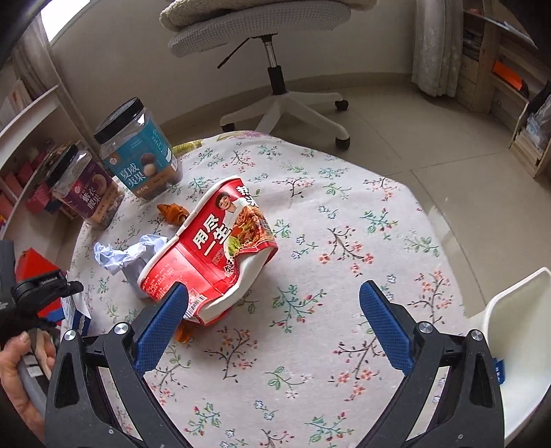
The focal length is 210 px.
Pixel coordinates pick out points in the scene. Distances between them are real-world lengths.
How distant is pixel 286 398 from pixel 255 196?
227 mm

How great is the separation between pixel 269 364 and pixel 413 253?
17.9 cm

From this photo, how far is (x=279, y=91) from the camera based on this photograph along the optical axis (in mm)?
678

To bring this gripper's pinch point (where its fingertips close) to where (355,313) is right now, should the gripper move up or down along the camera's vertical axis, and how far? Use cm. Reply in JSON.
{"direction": "down", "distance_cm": 4.3}

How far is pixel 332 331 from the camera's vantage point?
0.168m

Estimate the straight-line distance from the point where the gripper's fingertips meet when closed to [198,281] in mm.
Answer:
80

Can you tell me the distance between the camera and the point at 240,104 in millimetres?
1035

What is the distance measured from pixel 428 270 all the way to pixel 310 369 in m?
0.149

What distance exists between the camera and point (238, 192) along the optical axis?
190mm

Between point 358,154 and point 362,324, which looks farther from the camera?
point 358,154

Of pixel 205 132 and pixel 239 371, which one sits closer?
pixel 239 371

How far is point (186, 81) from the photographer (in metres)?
0.856

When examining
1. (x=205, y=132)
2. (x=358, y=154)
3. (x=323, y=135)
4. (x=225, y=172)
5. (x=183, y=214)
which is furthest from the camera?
(x=205, y=132)

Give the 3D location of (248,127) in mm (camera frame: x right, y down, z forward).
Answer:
(-123, -441, 880)

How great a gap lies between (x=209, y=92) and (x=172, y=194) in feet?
3.079

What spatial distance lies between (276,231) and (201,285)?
0.105 meters

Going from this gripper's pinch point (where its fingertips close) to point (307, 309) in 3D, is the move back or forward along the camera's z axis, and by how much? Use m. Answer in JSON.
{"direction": "forward", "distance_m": 0.055}

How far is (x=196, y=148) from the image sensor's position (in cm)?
36.8

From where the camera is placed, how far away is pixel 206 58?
781 millimetres

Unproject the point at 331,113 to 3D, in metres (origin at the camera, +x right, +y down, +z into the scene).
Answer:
(0.254, -0.504, 0.842)

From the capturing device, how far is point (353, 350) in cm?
15.3

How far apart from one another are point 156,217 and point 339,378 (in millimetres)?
315

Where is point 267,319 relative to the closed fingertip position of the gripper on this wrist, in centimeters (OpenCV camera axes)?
(-0.9, 5.2, 5.7)

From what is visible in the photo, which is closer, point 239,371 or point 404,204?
point 239,371

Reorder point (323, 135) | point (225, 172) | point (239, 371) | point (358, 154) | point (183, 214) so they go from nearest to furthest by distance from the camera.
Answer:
point (239, 371) → point (183, 214) → point (225, 172) → point (358, 154) → point (323, 135)

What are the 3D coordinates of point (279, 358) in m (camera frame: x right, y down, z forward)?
(0.004, 0.118, 0.163)

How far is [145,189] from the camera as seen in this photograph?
303 millimetres
